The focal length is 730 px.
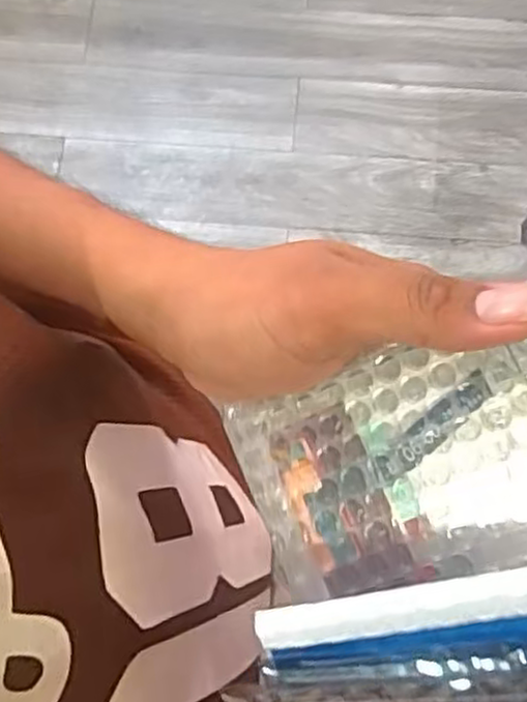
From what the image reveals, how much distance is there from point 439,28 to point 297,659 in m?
1.386

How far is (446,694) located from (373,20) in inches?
54.69

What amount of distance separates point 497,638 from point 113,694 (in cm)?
12.1

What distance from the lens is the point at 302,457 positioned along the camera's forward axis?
0.244 m

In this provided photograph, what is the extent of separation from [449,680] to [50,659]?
111 millimetres

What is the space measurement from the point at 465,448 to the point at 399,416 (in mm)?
22

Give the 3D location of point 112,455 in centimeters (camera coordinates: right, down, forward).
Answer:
(-5.2, 3.5, 27.9)

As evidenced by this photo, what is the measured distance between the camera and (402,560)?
0.233 m

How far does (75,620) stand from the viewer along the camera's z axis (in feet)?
0.763

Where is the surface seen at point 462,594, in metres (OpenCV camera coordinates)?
(0.057, 0.067, 0.209)

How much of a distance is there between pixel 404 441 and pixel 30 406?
0.114 m

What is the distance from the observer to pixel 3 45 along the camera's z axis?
1.447 m

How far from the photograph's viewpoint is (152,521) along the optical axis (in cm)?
29.2

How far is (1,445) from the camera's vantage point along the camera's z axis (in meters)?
0.219

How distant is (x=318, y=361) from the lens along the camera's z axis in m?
0.222

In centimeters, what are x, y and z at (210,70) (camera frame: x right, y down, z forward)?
(-10.2, -55.6, 140.3)

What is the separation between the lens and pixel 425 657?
21.4cm

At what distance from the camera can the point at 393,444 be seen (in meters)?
0.232
